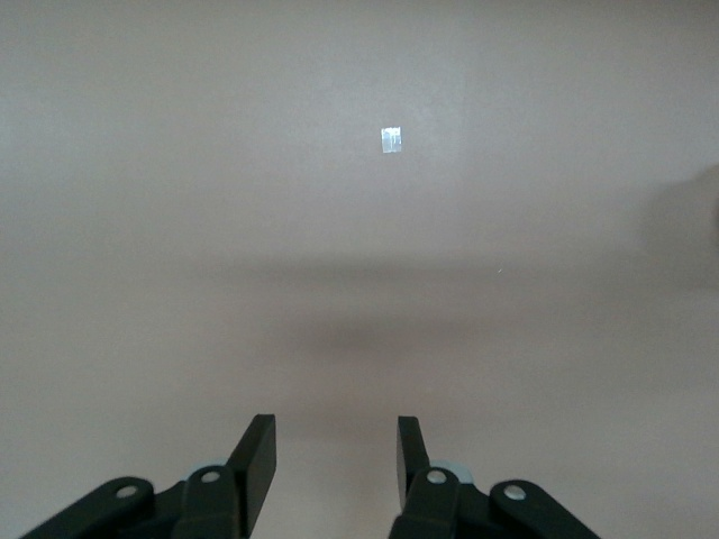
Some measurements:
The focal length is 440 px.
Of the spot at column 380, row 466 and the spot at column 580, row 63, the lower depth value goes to the spot at column 580, row 63.
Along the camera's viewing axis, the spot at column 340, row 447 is 0.665 m out.
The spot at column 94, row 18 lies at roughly 0.541 m from the camera.
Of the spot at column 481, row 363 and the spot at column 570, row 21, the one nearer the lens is the spot at column 570, row 21.
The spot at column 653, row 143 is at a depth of 0.537 m.
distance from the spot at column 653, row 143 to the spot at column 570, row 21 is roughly 0.181 m
